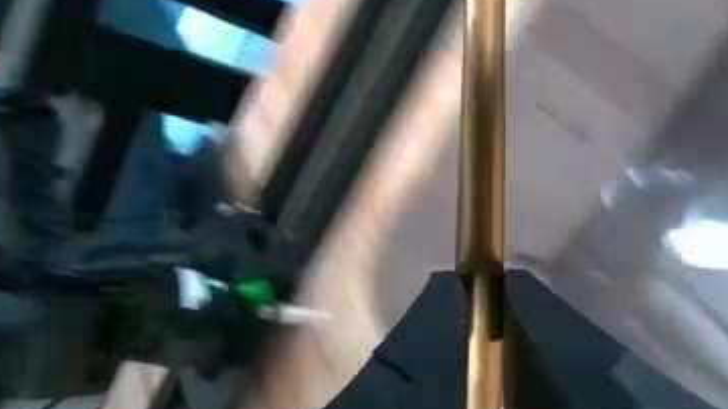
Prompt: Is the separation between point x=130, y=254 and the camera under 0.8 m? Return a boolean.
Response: true

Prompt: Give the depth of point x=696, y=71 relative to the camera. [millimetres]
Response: It's roughly 219 mm from the lens.

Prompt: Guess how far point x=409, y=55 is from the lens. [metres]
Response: 0.356 m from the camera.

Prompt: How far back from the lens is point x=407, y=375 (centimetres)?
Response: The camera is 7.0 cm from point x=407, y=375.

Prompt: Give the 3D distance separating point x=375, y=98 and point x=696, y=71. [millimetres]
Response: roughly 187 mm

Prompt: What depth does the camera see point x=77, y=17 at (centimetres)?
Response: Approximately 60.2 cm.

